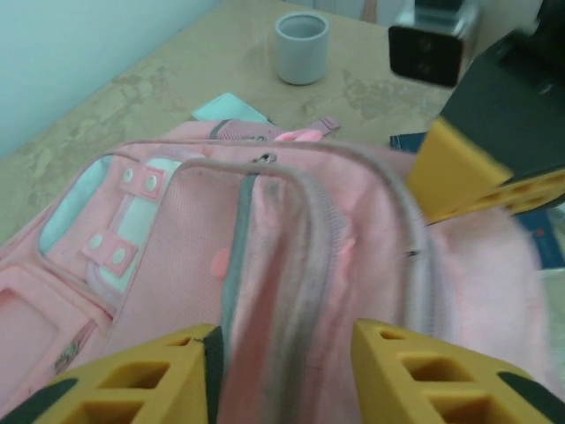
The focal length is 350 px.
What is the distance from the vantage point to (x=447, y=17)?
0.16m

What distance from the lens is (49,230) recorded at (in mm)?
303

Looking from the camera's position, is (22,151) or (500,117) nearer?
(500,117)

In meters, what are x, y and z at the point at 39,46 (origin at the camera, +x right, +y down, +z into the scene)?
(-0.338, -0.233, 0.481)

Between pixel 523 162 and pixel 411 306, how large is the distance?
6.1 cm

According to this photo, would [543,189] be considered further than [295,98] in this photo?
No

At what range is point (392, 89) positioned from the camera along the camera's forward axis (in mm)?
501

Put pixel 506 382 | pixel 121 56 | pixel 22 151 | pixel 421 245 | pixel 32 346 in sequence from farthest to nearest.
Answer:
pixel 121 56
pixel 22 151
pixel 32 346
pixel 421 245
pixel 506 382

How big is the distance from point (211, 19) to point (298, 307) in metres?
0.67

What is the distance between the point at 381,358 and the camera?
0.226 ft

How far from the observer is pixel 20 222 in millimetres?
389

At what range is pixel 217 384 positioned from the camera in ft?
0.29

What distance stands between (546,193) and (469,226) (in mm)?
31

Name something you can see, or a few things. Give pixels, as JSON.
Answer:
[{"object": "bag", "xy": [203, 212]}]

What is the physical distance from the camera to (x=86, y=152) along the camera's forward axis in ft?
1.48

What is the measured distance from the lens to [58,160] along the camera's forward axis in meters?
0.44

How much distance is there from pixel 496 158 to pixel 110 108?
1.700ft

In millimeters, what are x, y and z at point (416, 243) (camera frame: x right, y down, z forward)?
(46, 11, 116)
